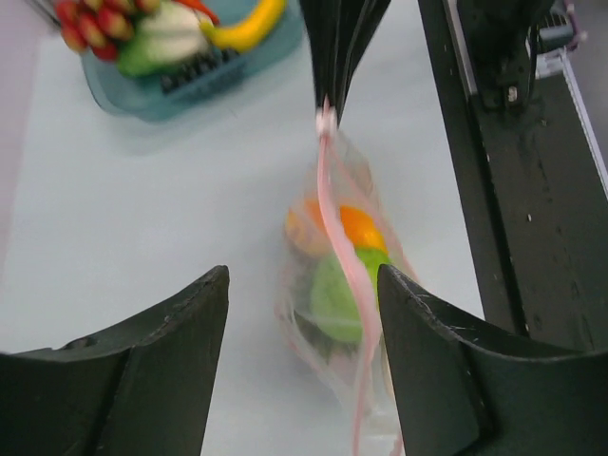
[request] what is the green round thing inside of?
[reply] it's inside a see-through mesh or plastic bag.
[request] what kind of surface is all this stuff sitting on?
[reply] it's on a plain, light greyish-white surface, like a tabletop.
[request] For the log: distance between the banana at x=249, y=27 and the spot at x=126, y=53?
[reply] Just about 19.5 cm.
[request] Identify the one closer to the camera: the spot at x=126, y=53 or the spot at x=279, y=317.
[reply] Pretty sure it's the spot at x=279, y=317.
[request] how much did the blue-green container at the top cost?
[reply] i can't tell its price from the photo.
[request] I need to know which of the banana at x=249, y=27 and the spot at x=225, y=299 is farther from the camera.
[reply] My answer is the banana at x=249, y=27.
